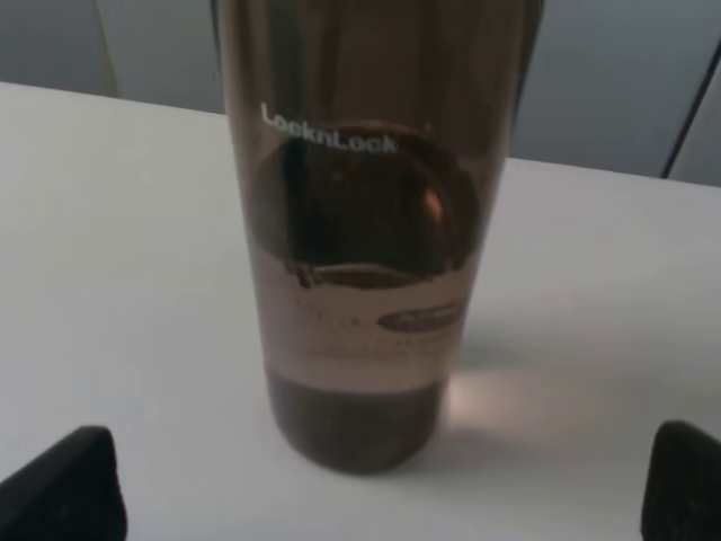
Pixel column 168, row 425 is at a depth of 9.3 in.
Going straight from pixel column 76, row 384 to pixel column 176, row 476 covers 2.2 in.
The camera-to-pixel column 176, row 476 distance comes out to 8.9 in.
